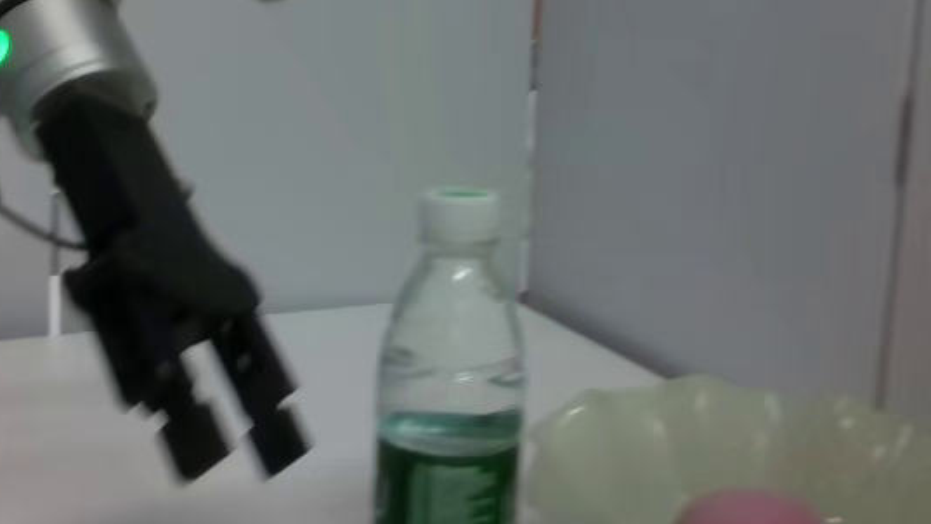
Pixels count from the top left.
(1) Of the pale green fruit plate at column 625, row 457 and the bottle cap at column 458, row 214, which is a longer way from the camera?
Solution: the pale green fruit plate
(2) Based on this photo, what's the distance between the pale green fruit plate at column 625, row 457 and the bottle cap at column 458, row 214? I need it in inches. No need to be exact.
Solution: 8 in
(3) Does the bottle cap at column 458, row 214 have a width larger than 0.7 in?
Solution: yep
